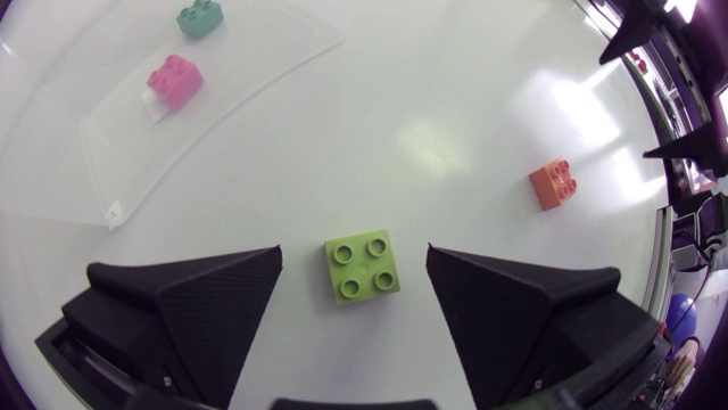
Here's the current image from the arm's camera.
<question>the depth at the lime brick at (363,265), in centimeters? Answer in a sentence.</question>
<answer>The depth is 11.6cm.</answer>
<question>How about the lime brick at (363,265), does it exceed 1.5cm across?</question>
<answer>yep</answer>
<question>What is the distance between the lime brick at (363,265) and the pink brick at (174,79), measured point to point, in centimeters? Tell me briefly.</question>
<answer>roughly 16.7cm</answer>
